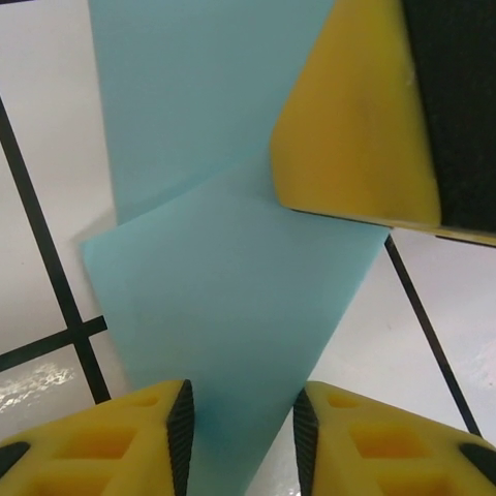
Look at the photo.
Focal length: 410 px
### How would the gripper need to translate, in its own coordinates, for its tips to touch the paper at <219, 310> in m?
0.007 meters to the left; 0.007 meters up; 0.026 meters forward

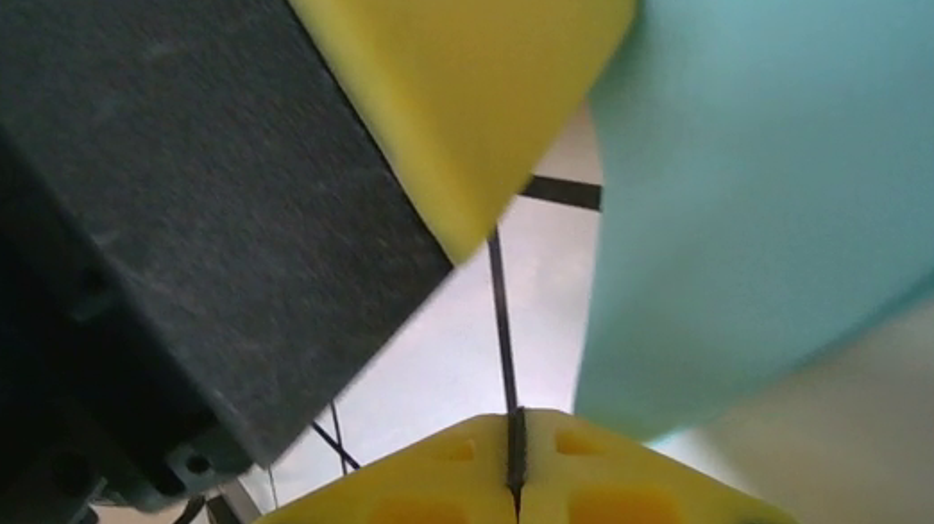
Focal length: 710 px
### How would the gripper need to translate, in its own coordinates, for its tips to touch the sheet at <825, 22> in m?
0.030 meters to the right; 0.056 meters up; 0.001 meters forward

